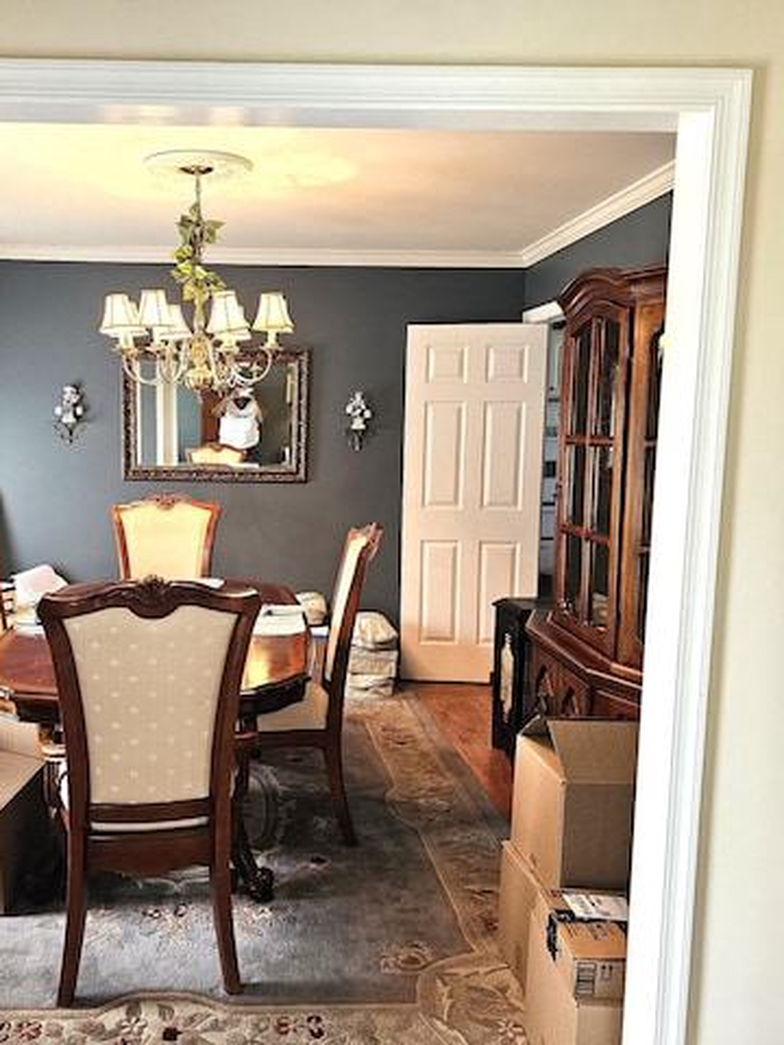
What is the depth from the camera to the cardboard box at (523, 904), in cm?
237.1
